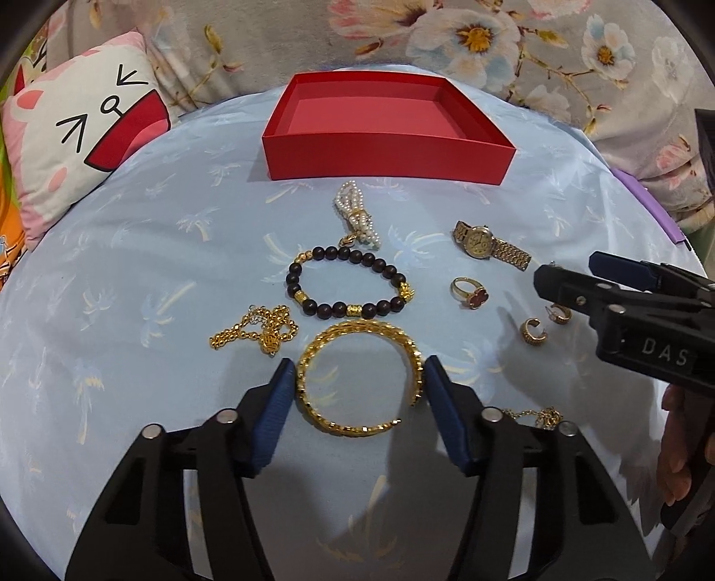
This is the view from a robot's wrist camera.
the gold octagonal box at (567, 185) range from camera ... not in this picture
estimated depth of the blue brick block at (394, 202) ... no blue brick block in view
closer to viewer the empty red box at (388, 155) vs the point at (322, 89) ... the empty red box at (388, 155)
